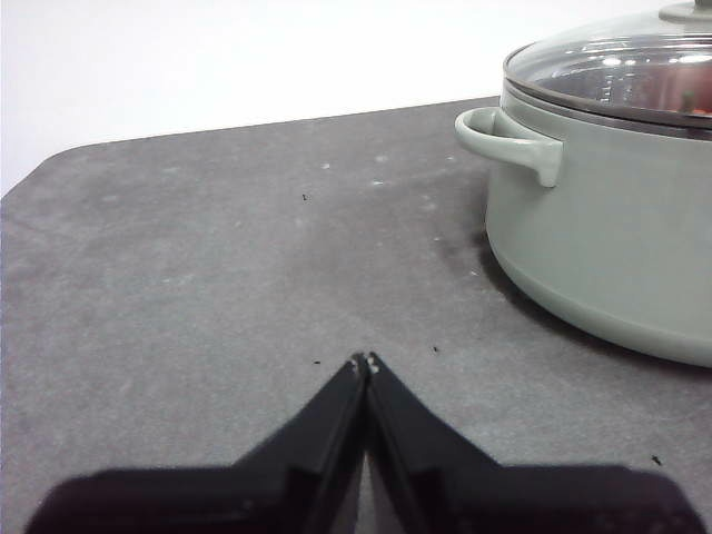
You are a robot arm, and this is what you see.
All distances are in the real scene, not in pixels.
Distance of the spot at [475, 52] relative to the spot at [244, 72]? 0.347m or so.
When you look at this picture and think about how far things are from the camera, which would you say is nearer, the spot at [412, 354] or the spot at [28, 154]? The spot at [412, 354], by the look of it.
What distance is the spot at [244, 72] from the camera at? 0.726m.
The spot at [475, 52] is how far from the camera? It's roughly 0.770m from the lens.
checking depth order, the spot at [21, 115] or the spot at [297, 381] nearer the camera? The spot at [297, 381].
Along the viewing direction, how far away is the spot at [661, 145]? 0.222m or so.
